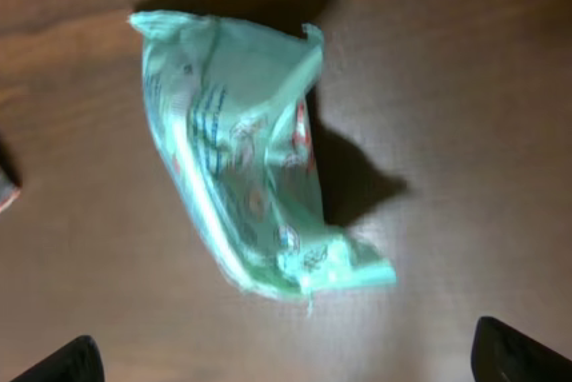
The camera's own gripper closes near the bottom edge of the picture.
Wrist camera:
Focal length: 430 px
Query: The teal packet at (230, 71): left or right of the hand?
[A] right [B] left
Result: B
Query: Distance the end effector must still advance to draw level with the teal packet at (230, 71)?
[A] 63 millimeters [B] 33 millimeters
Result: A
